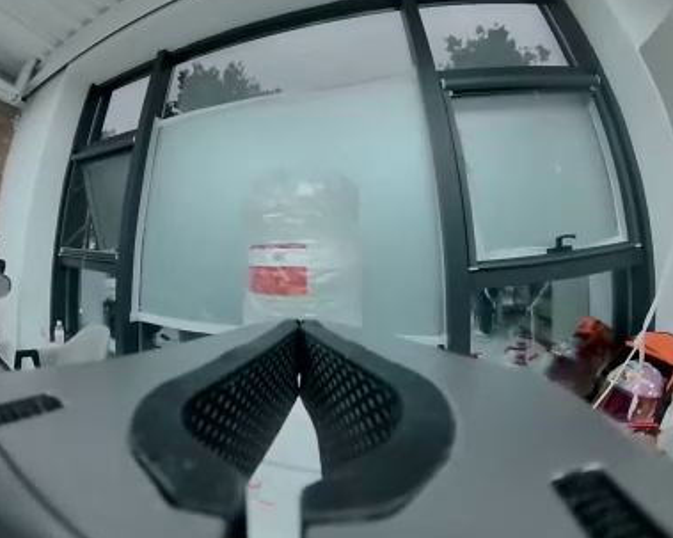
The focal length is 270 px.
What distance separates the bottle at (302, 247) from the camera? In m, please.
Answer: Looks like 0.509 meters.
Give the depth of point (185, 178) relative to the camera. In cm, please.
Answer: It's roughly 128.9 centimeters from the lens.
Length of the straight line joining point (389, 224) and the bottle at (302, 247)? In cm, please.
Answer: About 67.5 centimeters.
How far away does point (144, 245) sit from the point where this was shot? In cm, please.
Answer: Point (144, 245) sits about 136.2 centimeters away.
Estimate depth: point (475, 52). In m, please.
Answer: Close to 0.994 meters.
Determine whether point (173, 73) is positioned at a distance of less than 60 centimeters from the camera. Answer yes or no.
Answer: No.
